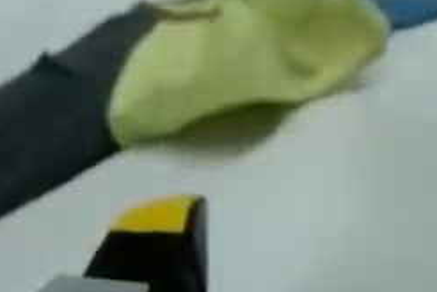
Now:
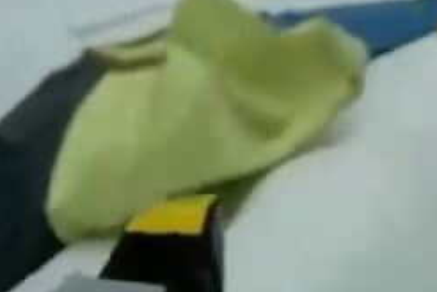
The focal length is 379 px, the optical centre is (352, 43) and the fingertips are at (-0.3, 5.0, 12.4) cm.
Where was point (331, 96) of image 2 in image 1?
[358, 52]
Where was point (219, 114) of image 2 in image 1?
[266, 53]
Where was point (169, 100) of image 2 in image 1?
[221, 43]
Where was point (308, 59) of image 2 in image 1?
[342, 20]
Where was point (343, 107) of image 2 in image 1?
[366, 64]
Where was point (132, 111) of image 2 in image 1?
[185, 50]
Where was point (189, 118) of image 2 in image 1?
[238, 57]
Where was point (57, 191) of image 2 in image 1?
[117, 106]
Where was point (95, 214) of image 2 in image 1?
[151, 124]
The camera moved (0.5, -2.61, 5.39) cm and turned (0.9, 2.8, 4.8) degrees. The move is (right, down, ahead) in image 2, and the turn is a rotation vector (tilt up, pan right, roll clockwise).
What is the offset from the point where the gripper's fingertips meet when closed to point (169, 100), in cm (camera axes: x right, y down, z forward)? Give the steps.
In image 1: (221, 43)
Lens distortion: too large to triangulate
Depth ≈ 20.9 cm
Right of the camera ≈ -11.1 cm
Down from the camera ≈ 3.5 cm
From the fingertips = (right, down, depth) − fingertips = (-11.1, 3.5, 20.9) − (-0.3, 5.0, 12.4) = (-10.8, -1.5, 8.5) cm
Between the fingers? no
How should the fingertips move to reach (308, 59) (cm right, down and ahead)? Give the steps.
In image 1: (342, 20)
Lens distortion: small
Without the rotation = (342, 20) rotated by (-0.9, -2.8, -4.8) degrees = (322, 28)
Parallax in y = 28 − 59 = -31 px
Pixels from centre = 28 − 43 = -15 px
Depth = (focal length × move down − pixels from centre × move ahead) ÷ parallax = (379 × (-2.61) − (-15) × 5.39) ÷ (-31) = (-989.19 − (-80.85)) ÷ (-31) = -908.34 ÷ (-31) = 29.3 cm
Right of the camera = (x − centre x) × depth ÷ focal length = (308 − 352) × 29.3 ÷ 379 = -3.4 cm
Down from the camera = (y − centre y) × depth ÷ focal length = (59 − 43) × 29.3 ÷ 379 = 1.2 cm
From the fingertips = (right, down, depth) − fingertips = (-3.4, 1.2, 29.3) − (-0.3, 5.0, 12.4) = (-3.1, -3.8, 16.9) cm
Between the fingers? no
